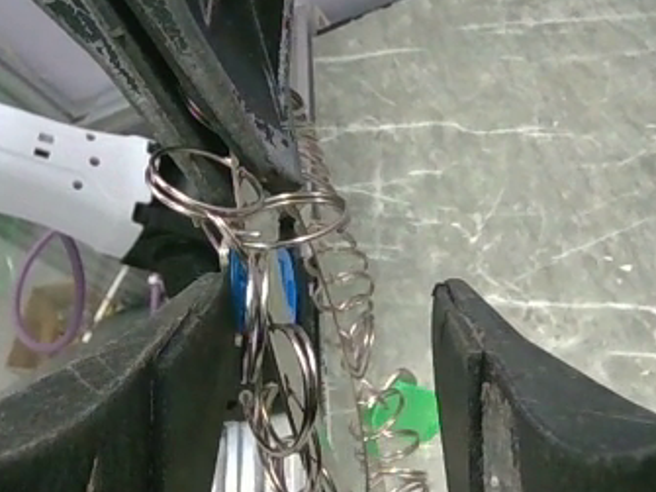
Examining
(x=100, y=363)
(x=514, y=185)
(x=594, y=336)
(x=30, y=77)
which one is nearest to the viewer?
(x=100, y=363)

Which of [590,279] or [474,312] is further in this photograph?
[590,279]

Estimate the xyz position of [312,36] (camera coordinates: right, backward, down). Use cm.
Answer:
(-1.5, -71.4, -19.7)

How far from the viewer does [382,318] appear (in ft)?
1.77

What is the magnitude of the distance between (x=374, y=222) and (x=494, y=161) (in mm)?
99

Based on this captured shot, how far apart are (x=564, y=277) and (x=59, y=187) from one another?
0.31 meters

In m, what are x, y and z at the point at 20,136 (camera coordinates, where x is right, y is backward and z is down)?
(-0.175, -0.443, -0.063)

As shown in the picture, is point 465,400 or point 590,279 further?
point 590,279

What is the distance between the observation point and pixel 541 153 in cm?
53.9

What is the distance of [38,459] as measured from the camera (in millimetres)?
68

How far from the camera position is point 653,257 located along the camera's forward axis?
1.533 feet

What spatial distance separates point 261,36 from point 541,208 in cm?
37.9

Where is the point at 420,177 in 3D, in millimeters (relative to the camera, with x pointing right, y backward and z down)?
(70, -580, -52)

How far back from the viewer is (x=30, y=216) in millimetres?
463

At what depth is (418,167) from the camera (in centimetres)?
58.5

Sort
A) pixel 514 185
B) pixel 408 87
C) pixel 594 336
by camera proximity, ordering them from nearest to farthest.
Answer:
pixel 594 336
pixel 514 185
pixel 408 87

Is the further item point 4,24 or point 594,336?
point 4,24

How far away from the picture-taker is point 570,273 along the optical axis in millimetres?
488

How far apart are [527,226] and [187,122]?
1.302 feet

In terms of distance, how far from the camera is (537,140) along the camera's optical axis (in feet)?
1.79

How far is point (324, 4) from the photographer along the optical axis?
28.39 inches

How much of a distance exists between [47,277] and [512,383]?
0.69 m

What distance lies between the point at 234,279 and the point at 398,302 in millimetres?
401
